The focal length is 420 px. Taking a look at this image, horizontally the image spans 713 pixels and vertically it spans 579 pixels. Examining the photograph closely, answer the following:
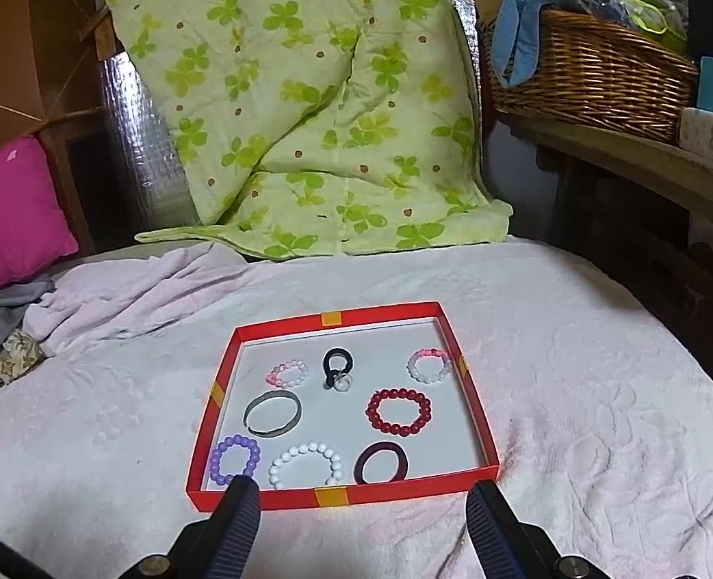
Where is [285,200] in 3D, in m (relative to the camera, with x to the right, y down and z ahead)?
(-0.162, -0.210, 0.957)

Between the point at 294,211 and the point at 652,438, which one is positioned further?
the point at 294,211

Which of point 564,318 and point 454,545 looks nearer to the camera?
point 454,545

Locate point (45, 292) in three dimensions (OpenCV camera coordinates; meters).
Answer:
(-0.657, -0.029, 0.719)

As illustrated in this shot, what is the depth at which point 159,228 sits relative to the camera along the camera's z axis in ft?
3.784

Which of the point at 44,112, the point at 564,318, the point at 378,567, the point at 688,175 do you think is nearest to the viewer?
the point at 378,567

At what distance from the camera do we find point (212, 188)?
0.984 meters

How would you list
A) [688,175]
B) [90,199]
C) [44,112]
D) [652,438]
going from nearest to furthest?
[652,438], [688,175], [44,112], [90,199]

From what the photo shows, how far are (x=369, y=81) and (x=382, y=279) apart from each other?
564 mm

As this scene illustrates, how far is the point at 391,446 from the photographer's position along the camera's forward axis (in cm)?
35.7

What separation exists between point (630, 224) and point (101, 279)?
3.764 feet

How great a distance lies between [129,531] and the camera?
30.0 centimetres

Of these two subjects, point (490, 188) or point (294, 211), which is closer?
point (294, 211)

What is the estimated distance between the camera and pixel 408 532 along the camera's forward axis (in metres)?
0.283

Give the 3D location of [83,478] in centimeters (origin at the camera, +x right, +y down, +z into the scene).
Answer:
(-30.7, 19.3, 35.9)

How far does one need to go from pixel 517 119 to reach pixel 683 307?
1.865 ft

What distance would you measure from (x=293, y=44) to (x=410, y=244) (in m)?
0.570

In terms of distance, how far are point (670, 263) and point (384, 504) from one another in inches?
30.51

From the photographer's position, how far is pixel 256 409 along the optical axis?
42.5cm

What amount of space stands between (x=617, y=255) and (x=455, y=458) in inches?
35.85

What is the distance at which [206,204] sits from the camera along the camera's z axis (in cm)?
99.6

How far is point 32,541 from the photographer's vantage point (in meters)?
0.280

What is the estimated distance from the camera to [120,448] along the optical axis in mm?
398
